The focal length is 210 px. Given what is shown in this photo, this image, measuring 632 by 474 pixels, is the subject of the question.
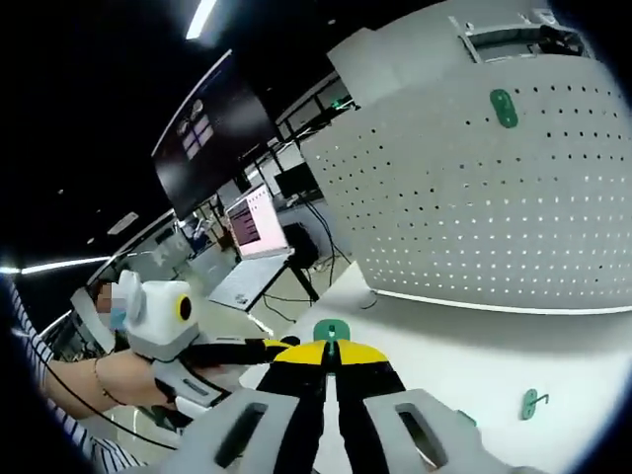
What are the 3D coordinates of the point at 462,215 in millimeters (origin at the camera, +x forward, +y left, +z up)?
(244, -184, 37)

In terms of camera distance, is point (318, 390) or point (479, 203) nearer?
point (318, 390)

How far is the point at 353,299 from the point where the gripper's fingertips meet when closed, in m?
0.394

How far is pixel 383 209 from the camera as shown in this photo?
337mm

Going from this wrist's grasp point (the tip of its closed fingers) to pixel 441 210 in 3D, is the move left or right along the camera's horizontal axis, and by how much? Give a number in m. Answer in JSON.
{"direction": "right", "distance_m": 0.149}

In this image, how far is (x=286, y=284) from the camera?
2.544 m

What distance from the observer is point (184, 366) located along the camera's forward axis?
0.122 meters

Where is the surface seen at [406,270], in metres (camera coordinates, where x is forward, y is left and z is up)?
(0.378, -0.148, -0.052)

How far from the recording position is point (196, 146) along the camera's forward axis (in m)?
0.528

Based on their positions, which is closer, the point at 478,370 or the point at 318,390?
the point at 318,390

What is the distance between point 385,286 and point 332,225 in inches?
82.73

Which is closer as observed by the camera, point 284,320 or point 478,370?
point 478,370

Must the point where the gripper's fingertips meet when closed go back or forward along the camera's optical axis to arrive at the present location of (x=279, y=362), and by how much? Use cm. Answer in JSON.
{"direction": "back", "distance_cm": 5.3}

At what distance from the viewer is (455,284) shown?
1.028 ft

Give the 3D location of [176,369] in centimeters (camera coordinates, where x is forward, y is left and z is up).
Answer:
(11.3, 12.6, -10.5)

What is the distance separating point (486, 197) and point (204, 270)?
173.10 inches

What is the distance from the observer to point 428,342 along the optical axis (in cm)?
30.4

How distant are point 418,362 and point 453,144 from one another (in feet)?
1.065

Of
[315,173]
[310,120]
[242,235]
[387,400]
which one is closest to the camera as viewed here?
[387,400]

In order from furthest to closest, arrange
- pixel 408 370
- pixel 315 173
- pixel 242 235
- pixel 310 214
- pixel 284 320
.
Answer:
pixel 310 214
pixel 284 320
pixel 242 235
pixel 315 173
pixel 408 370

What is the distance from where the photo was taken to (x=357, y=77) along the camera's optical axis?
2098 mm

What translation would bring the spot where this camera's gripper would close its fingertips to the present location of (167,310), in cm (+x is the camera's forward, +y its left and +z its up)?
(0.0, 14.5, -0.1)

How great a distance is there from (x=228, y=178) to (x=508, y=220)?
672 millimetres

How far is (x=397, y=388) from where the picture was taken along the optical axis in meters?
0.058

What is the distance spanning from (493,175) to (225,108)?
621 mm

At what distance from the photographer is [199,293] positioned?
12.554ft

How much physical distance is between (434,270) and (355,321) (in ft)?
0.690
